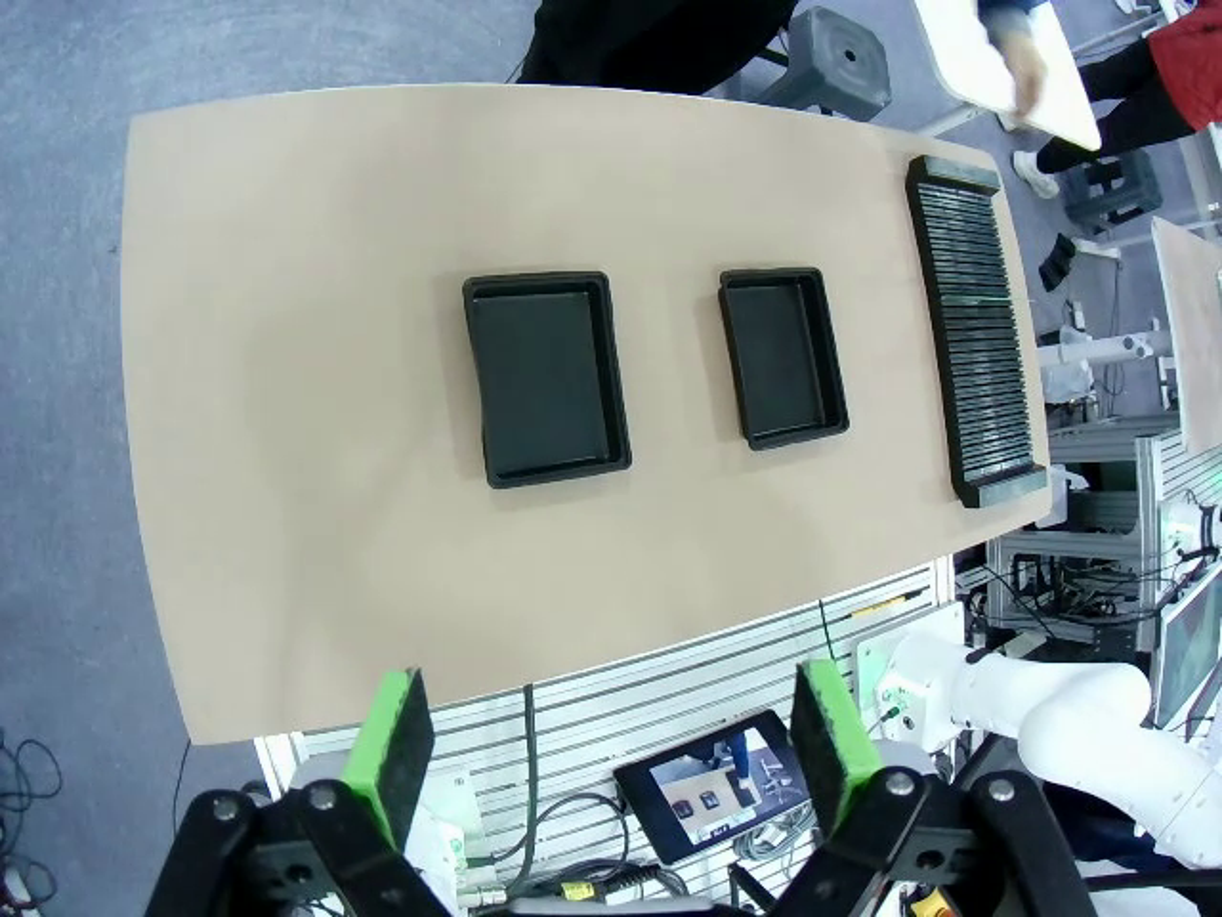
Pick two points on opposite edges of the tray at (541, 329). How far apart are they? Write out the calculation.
True size ≈ 12.9 cm
Edges: (480, 384), (616, 366)
Size in pixels = sqrt((616 - 480)^2 + (384 - 366)^2) = 137 px
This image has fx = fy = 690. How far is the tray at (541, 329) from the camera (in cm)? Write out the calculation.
Depth = focal length * true size / size in pixels = 690 * 12.9 / 137 = 65.0 cm
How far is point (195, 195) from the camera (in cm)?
51.3
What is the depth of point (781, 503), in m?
0.747
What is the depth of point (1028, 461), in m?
0.896
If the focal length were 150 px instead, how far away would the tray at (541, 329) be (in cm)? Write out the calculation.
Depth = focal length * true size / size in pixels = 150 * 12.9 / 137 = 14.1 cm
